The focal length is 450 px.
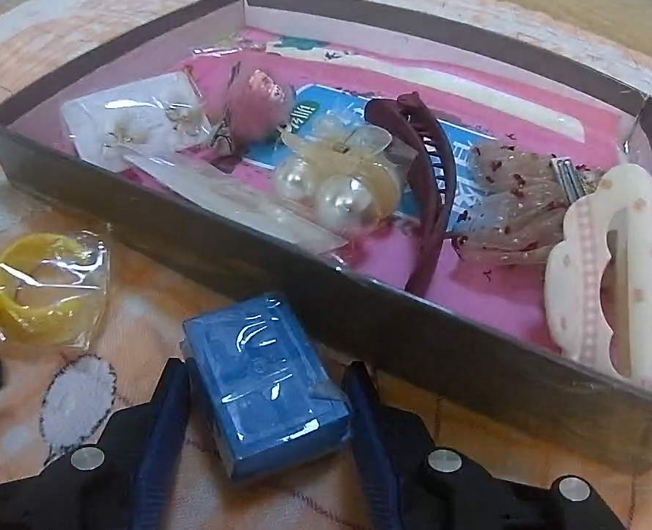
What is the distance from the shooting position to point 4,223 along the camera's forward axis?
0.16 m

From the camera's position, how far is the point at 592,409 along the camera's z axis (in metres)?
0.10

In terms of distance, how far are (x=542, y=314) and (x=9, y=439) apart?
0.576 ft

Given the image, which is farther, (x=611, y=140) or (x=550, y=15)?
(x=550, y=15)

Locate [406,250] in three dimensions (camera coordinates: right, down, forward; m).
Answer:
(0.030, -0.005, 0.164)

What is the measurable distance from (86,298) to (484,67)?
0.868 ft

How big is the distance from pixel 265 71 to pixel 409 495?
0.585ft

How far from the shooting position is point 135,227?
0.466 feet

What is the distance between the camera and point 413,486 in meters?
0.07

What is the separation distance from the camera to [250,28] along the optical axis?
314 millimetres

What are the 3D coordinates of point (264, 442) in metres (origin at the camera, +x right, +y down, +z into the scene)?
(-0.013, 0.039, 0.093)

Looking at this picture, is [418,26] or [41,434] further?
[418,26]

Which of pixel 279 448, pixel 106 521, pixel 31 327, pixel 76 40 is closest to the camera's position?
pixel 106 521

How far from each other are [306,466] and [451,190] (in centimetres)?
9.8

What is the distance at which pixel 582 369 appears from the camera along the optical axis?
9.1cm

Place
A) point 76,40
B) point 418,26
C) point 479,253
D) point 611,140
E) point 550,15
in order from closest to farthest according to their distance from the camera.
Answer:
point 479,253 < point 611,140 < point 418,26 < point 76,40 < point 550,15

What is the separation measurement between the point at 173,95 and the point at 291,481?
170 millimetres

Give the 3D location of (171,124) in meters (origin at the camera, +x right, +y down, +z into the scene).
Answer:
(-0.068, -0.064, 0.189)

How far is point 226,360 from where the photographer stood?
0.350ft

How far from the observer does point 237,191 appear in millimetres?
153

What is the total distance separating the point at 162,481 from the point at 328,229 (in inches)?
3.84

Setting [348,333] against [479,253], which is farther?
[479,253]

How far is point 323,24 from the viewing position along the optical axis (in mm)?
292
